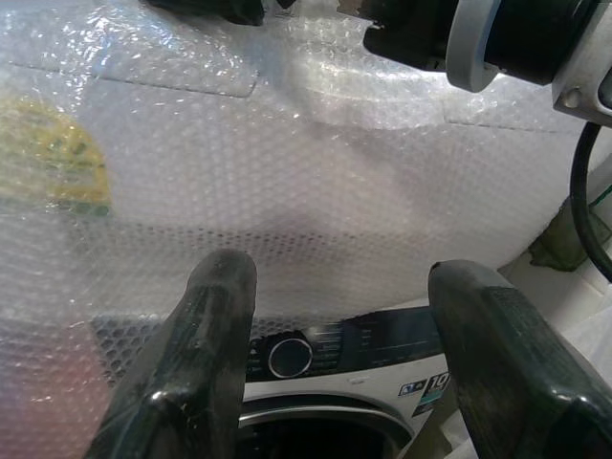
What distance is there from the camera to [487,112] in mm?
290

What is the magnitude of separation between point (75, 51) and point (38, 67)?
0.022m

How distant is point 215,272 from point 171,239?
0.720 ft

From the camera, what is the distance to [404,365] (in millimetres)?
512

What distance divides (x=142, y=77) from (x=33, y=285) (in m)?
0.159

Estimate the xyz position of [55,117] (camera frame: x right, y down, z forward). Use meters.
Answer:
(-0.144, -0.067, 0.217)

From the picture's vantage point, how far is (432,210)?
1.086ft

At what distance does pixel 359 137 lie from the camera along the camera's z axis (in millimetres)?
267

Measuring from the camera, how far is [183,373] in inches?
2.24

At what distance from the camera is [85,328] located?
11.32 inches

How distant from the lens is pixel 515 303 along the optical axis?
7.1cm

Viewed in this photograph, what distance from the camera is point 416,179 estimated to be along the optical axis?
0.303m

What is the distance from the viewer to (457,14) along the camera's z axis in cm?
11.3

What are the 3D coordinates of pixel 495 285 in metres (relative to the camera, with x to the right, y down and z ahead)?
(0.039, 0.011, 0.078)

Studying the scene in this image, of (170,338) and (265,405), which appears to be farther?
(265,405)

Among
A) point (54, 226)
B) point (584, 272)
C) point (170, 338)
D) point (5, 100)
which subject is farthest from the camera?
point (584, 272)

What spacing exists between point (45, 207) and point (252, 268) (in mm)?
211

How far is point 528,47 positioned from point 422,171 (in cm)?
18.6

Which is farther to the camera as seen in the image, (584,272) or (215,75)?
(584,272)

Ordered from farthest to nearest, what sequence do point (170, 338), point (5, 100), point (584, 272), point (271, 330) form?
1. point (584, 272)
2. point (271, 330)
3. point (5, 100)
4. point (170, 338)

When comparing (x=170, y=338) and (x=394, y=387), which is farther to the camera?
(x=394, y=387)

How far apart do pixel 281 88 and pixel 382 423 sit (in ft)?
1.536

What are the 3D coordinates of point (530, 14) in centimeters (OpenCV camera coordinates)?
(6.6, -6.5, 11.1)
